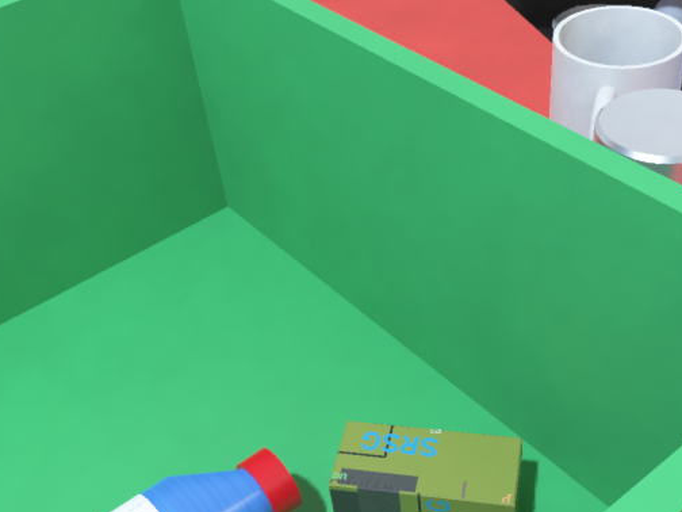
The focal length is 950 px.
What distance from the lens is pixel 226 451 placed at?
0.454 meters

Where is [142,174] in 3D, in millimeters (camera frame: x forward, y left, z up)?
(557, 114, 47)

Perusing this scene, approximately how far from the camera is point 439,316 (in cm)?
45.1

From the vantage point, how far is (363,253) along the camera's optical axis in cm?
48.5

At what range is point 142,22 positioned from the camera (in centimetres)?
51.3

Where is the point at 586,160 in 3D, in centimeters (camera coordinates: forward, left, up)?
(32.0, -8.3, 3.2)

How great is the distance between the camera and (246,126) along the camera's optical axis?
527 millimetres

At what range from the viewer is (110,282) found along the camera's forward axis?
56.2cm

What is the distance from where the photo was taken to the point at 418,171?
1.333 ft

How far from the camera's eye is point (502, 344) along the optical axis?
1.365 ft

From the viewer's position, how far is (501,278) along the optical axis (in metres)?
0.393

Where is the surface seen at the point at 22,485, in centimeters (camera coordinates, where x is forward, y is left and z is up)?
(45.2, 15.1, -10.9)
